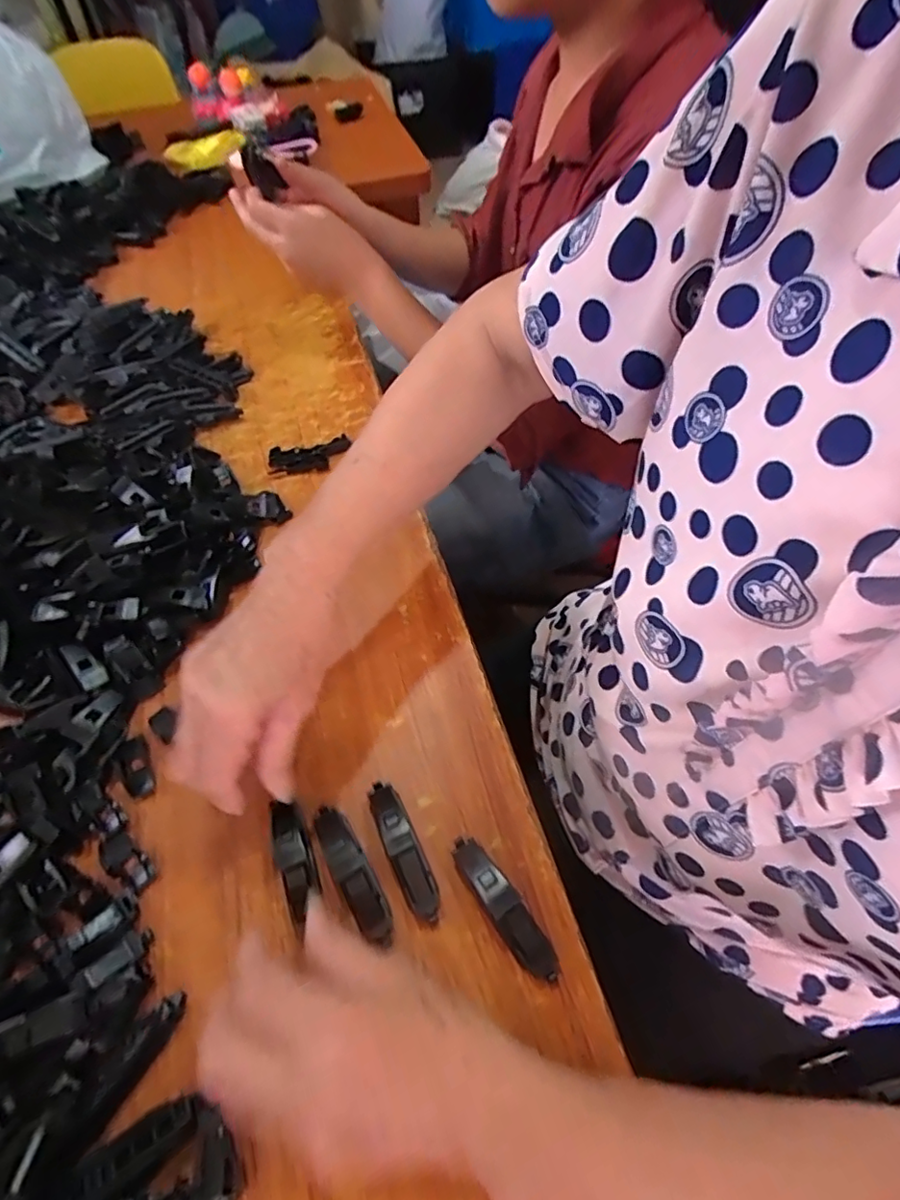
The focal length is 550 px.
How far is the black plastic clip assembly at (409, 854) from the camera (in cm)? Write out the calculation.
Edges: (375, 783), (434, 924)
Physical span ≈ 8.9 cm
Span in the image = sqrt((434 - 375)^2 + (924 - 783)^2) = 153 px
Distance from the camera = focal length * physical span / span in the image = 550 * 8.9 / 153 = 32.0 cm
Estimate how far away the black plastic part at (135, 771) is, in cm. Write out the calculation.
Edges: (129, 738), (142, 799)
Physical span ≈ 4.0 cm
Span in the image = sqrt((142 - 129)^2 + (799 - 738)^2) = 62 px
Distance from the camera = focal length * physical span / span in the image = 550 * 4.0 / 62 = 35.5 cm
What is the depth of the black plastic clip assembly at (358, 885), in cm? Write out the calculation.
Edges: (319, 808), (389, 947)
Physical span ≈ 8.7 cm
Span in the image = sqrt((389 - 319)^2 + (947 - 808)^2) = 156 px
Distance from the camera = focal length * physical span / span in the image = 550 * 8.7 / 156 = 30.7 cm
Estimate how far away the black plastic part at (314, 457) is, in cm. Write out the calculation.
Edges: (267, 461), (351, 445)
Physical span ≈ 7.9 cm
Span in the image = sqrt((351 - 267)^2 + (461 - 445)^2) = 86 px
Distance from the camera = focal length * physical span / span in the image = 550 * 7.9 / 86 = 50.5 cm
